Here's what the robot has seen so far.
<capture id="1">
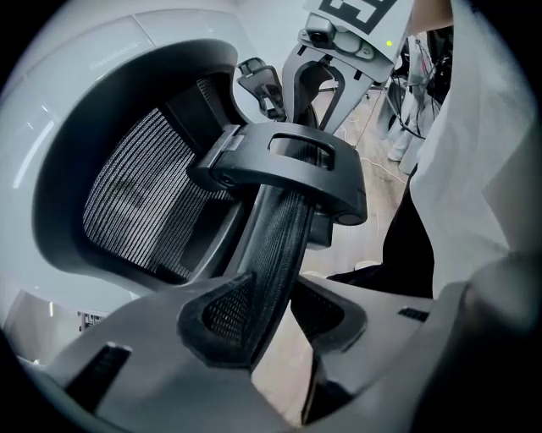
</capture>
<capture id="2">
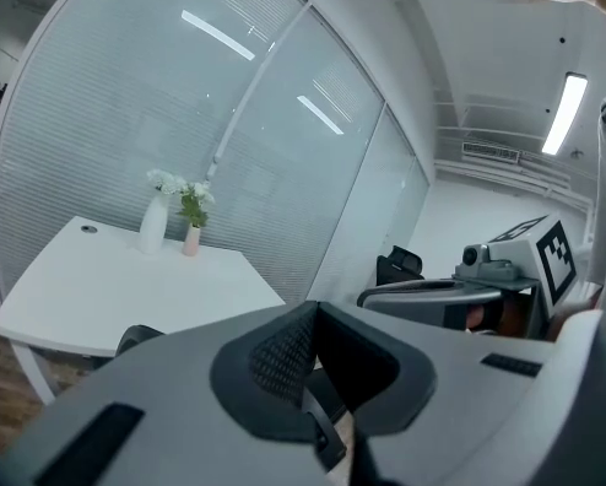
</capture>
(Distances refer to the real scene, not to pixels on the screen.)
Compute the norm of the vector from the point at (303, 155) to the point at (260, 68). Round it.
54 centimetres
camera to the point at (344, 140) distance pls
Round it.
118 centimetres
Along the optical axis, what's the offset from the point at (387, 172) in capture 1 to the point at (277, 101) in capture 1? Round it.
35 centimetres
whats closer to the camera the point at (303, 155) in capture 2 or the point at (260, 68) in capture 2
The point at (260, 68) in capture 2
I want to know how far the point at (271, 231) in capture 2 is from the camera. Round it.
113 centimetres
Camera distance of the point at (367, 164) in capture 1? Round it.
96 centimetres
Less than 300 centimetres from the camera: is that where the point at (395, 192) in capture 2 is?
Yes
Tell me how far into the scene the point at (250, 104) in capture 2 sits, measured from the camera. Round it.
75 centimetres
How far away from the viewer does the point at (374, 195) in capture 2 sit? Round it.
168 centimetres
